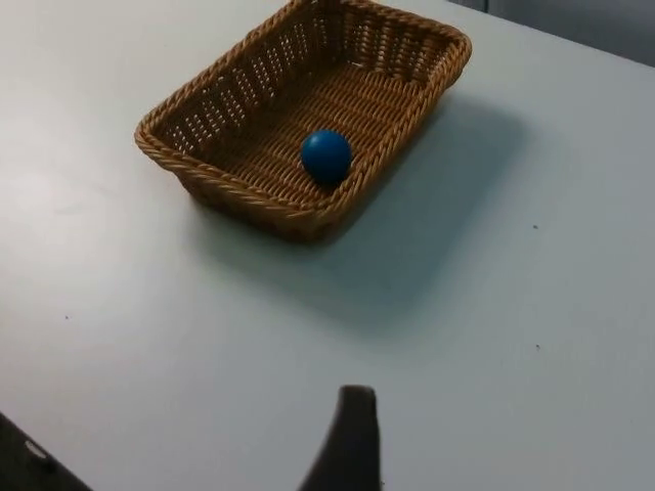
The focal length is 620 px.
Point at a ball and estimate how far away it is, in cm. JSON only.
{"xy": [325, 155], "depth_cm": 53.5}
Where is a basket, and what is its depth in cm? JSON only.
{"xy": [220, 184], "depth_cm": 48.2}
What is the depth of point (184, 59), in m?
0.68
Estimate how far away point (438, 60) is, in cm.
61.6
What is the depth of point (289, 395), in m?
0.42
